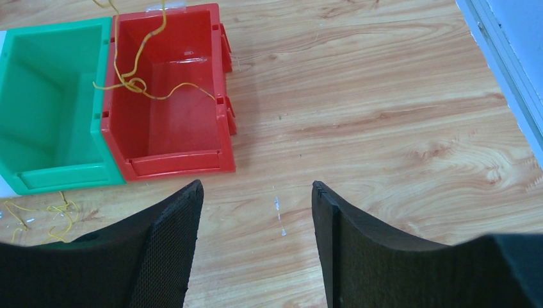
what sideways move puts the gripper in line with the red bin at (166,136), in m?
0.121 m to the left.
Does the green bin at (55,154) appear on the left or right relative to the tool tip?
Left.
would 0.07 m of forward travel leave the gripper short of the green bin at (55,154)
Yes.
